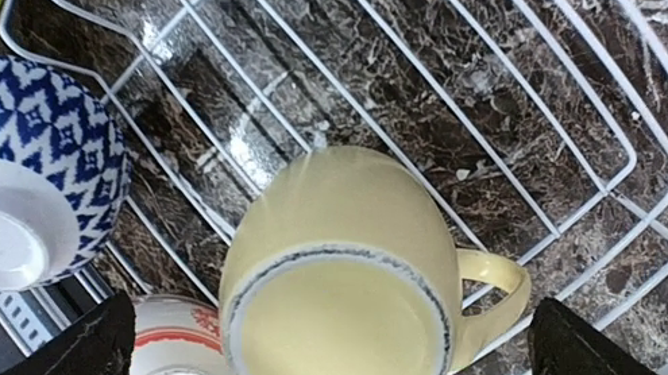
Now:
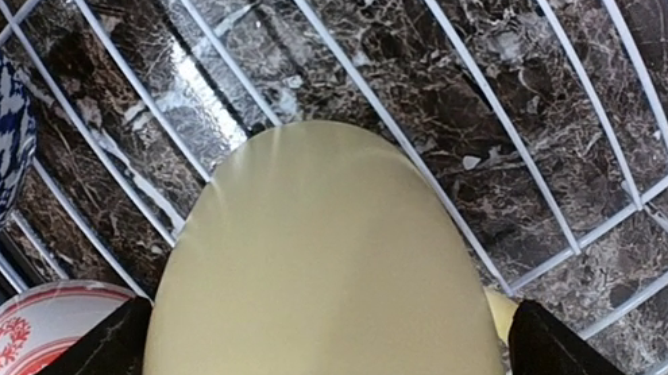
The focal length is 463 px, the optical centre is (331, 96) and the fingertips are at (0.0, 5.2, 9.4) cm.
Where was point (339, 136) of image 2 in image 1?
[355, 153]
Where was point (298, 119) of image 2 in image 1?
[327, 149]
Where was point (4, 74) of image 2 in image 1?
[111, 127]
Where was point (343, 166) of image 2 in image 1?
[354, 167]
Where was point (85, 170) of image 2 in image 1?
[165, 208]
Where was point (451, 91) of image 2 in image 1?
[440, 120]
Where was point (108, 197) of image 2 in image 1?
[184, 229]
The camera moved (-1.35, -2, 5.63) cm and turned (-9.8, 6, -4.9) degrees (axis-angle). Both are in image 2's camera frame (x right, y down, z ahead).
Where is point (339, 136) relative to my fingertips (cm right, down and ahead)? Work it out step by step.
Same point in image 1: (355, 153)
Lens distortion: small
With the camera's turn undone = (355, 153) rotated by (9.8, -6, 4.9) degrees = (305, 73)
Shift in y = 73 − 136 = -63 px
Pixels from centre = 73 − 96 = -23 px
Depth = (focal length × move down − pixels from centre × move ahead) ÷ shift = (463 × (-2) − (-23) × 5.63) ÷ (-63) = (-926 − (-129.49)) ÷ (-63) = -796.51 ÷ (-63) = 12.6 cm
Right of the camera = (x − centre x) × depth ÷ focal length = (339 − 331) × 12.6 ÷ 463 = 0.2 cm
Down from the camera = (y − centre y) × depth ÷ focal length = (136 − 96) × 12.6 ÷ 463 = 1.1 cm
From the fingertips = (right, down, depth) − fingertips = (0.2, 1.1, 12.6) − (0.0, 5.2, 9.4) = (0.2, -4.1, 3.2) cm
Would closing now pinch that exact spot? no
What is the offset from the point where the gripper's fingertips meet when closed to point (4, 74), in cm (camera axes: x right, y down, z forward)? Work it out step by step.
Same point in image 1: (111, 127)
Lens distortion: too large to triangulate
Estimated depth ≈ 12.0 cm
Right of the camera ≈ -10.2 cm
Down from the camera ≈ -0.7 cm
From the fingertips = (right, down, depth) − fingertips = (-10.2, -0.7, 12.0) − (0.0, 5.2, 9.4) = (-10.2, -5.9, 2.6) cm
Would closing now pinch that exact spot? no
